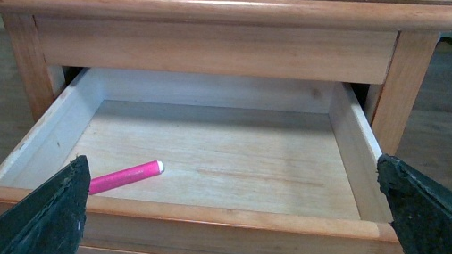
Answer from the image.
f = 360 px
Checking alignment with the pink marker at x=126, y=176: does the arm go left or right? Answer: Left.
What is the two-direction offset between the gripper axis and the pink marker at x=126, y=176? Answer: 9.1 cm left / 21.3 cm down.
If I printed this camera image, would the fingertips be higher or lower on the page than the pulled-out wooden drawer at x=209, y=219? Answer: Higher.
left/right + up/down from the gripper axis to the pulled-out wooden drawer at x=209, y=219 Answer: 0.2 cm left / 12.2 cm down.
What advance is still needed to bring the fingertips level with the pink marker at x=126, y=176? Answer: About 21.3 cm.
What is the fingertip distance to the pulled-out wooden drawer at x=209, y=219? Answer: About 14.7 cm.
